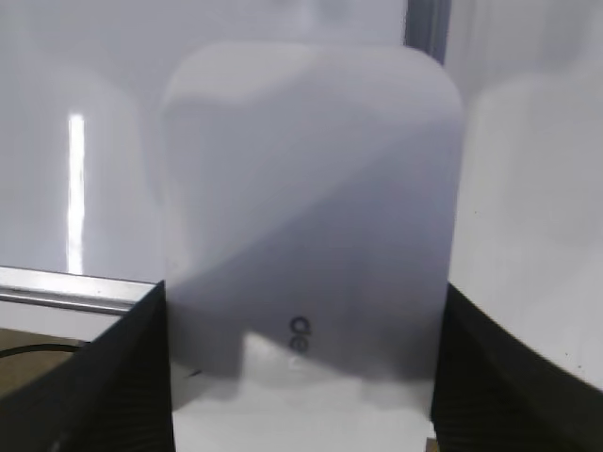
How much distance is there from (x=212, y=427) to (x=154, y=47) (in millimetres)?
186

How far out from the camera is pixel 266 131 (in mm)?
91

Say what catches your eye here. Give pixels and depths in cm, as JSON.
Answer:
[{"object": "eraser", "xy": [311, 208], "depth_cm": 9.4}]

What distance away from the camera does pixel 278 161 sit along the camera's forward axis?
0.303 feet

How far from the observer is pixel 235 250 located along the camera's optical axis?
96 millimetres

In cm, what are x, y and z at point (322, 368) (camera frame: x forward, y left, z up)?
(10.2, -0.4, -3.5)

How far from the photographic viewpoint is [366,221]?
95 mm

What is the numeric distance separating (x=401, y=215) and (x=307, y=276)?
0.077 ft

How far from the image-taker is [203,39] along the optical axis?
0.744ft

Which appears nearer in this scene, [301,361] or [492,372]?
[492,372]

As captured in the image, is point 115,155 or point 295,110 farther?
point 115,155

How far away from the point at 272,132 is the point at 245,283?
0.106ft

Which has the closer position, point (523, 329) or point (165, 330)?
point (165, 330)

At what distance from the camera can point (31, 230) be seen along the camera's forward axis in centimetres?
24.4

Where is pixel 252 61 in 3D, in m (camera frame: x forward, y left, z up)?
(0.090, 0.010, 0.028)

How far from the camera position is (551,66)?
21.3 cm

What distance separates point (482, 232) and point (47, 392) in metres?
0.20

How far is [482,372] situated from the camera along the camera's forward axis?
0.273 feet
